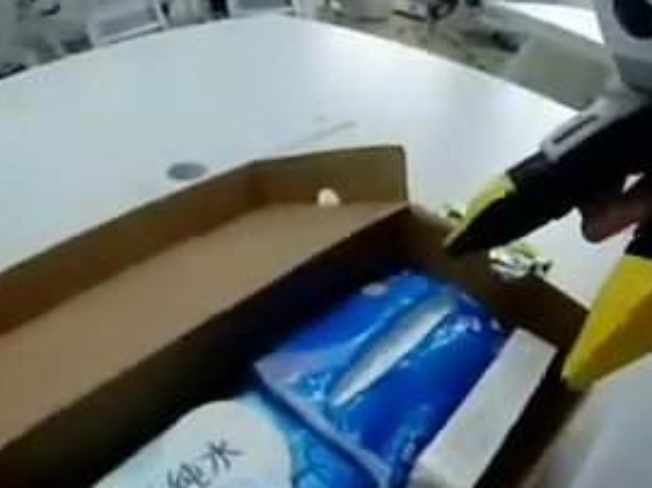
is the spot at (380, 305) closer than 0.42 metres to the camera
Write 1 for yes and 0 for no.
1
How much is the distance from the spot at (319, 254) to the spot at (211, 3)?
About 3.265 metres.
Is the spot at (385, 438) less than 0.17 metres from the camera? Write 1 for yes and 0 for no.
0
